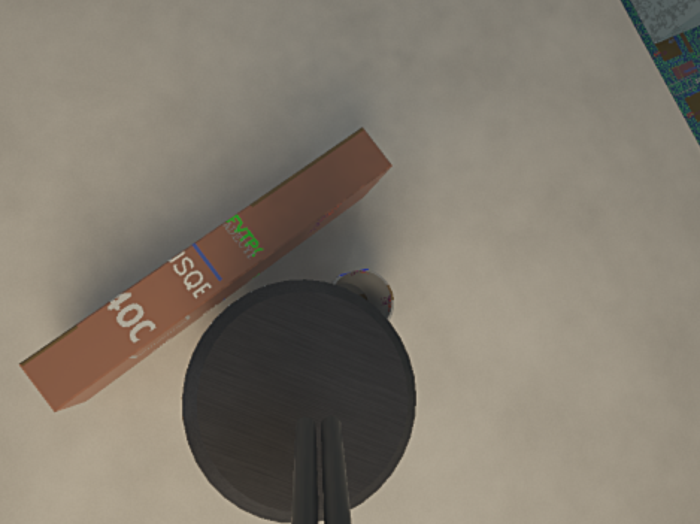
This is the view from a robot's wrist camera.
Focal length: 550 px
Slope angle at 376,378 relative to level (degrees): 0 deg
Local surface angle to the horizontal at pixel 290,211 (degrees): 0 deg
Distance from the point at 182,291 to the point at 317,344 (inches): 3.3in
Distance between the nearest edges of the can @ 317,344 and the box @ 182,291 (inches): 0.4in
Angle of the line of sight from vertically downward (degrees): 17 deg
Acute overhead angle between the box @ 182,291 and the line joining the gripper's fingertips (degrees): 36 deg
